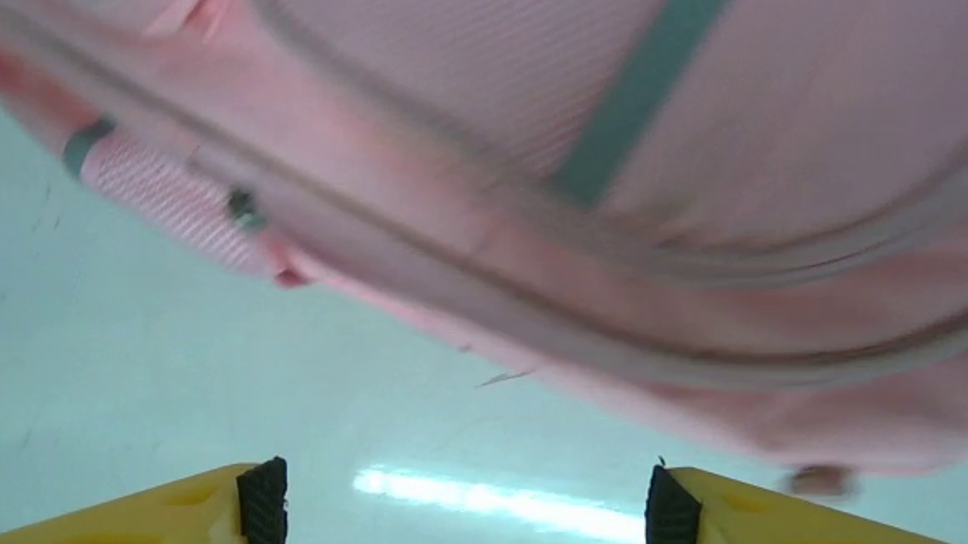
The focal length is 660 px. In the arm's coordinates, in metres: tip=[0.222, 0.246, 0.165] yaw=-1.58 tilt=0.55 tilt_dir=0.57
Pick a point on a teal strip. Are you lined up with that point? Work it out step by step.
Teal strip: pixel (663, 55)
Spot straight below the gripper: (600, 354)
Error right in the picture ≈ 0.025 m
Error up in the picture ≈ 0.072 m
Picture right, in the arm's axes = (cos(yaw), sin(yaw)) = (cos(-1.58), sin(-1.58)) = (-0.009, -1.000)
Picture up, in the arm's axes = (-sin(yaw), cos(yaw)) = (1.000, -0.009)
Move = error right × picture right + error up × picture up = 0.025 × (-0.009, -1.000) + 0.072 × (1.000, -0.009) = (0.072, -0.026) m
Goal = tip + move = (0.222, 0.246) + (0.072, -0.026) = (0.294, 0.220) m
Length of the move = √(0.072² + (-0.026)²) = 0.077 m
Lined up (within 0.02 m)? 0.077 ≥ 0.02, so no
